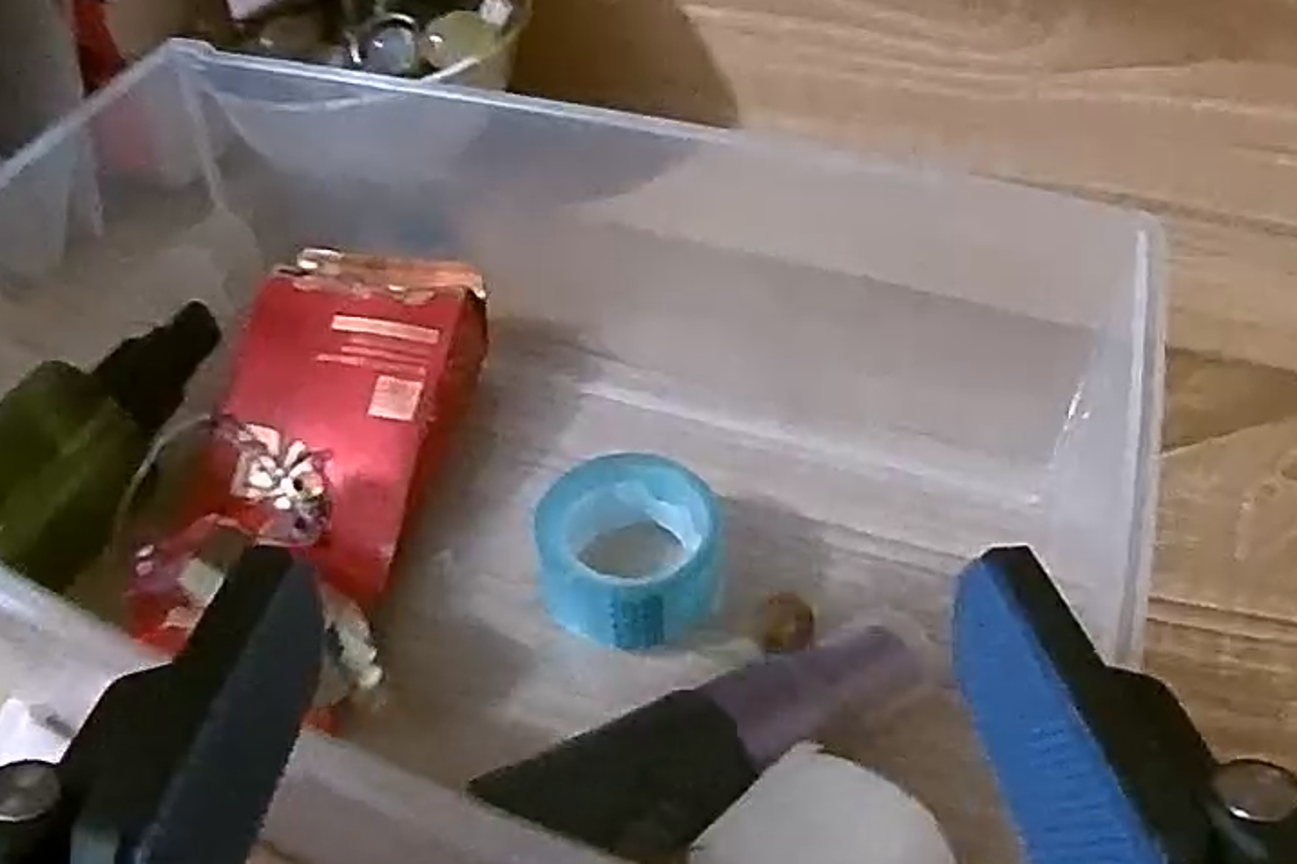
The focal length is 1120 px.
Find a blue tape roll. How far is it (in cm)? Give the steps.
Position in the image: (634, 488)
Edge pixels: (627, 453), (627, 649)
Apparent span = 649 - 453 = 196 px
Physical span: about 4.1 cm
Depth = focal length * physical span / apparent span = 1120 * 4.1 / 196 = 23.4 cm
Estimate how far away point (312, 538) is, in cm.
23.6
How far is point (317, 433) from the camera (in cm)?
25.0
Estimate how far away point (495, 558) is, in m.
0.246
